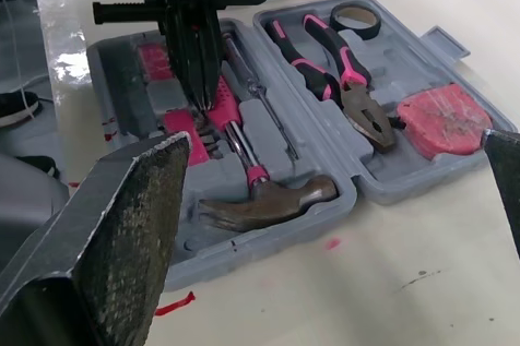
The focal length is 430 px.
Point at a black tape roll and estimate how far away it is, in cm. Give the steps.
Pixel: (347, 15)
Opposite edges: (331, 12), (379, 27)
Apparent span = √((379 − 331)² + (27 − 12)²) = 50 px
Actual span ≈ 4.3 cm
Depth = focal length × actual span ÷ apparent span = 430 × 4.3 ÷ 50 = 37.0 cm
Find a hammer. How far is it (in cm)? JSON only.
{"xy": [272, 203], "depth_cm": 22.9}
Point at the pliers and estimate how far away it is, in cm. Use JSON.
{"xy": [365, 114], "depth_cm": 28.3}
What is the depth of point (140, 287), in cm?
7.1
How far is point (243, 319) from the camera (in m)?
0.202
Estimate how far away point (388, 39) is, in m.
0.351
